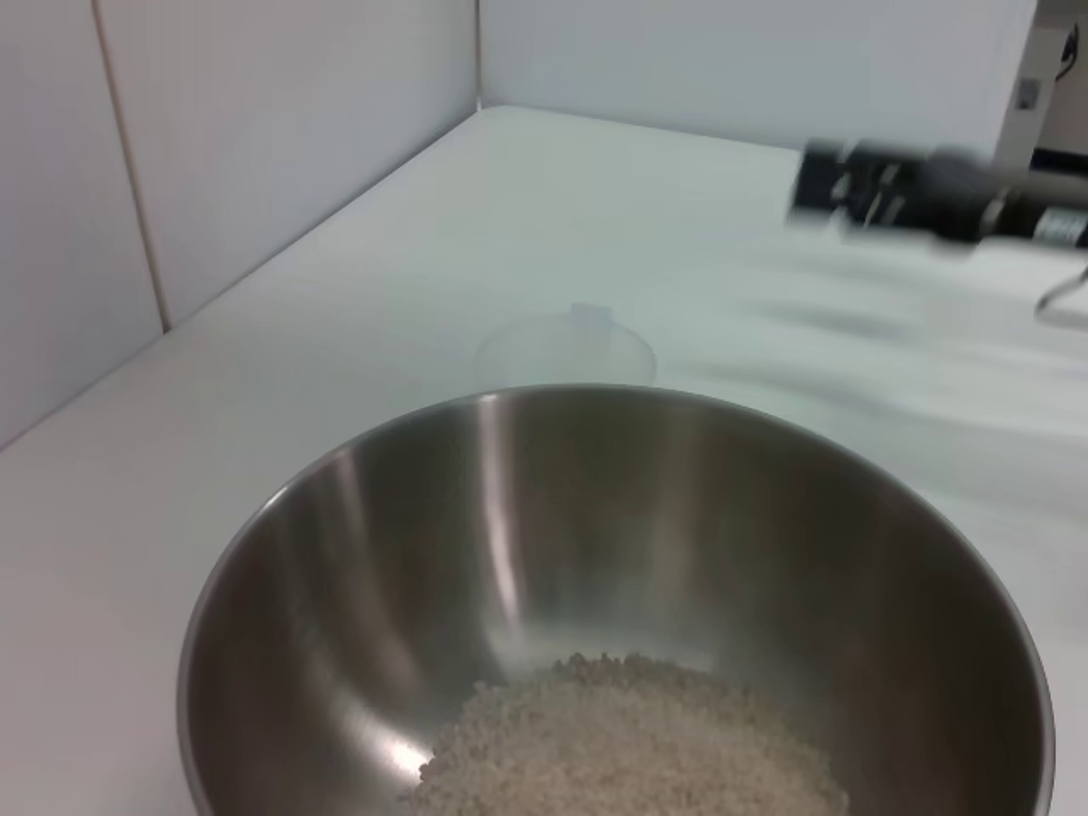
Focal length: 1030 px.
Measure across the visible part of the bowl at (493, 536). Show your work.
Physical span ≈ 21.9 cm
Opposite edges: (199, 600), (1008, 600)
Span in the image = 1008 - 199 = 809 px
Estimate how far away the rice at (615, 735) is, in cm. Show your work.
Physical span ≈ 11.7 cm
Opposite edges: (439, 735), (793, 735)
Span in the image = 793 - 439 = 354 px
Distance from the camera = focal length * physical span / span in the image = 1030 * 11.7 / 354 = 34.0 cm
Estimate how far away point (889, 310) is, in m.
0.576
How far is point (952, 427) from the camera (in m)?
0.490
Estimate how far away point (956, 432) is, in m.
0.487
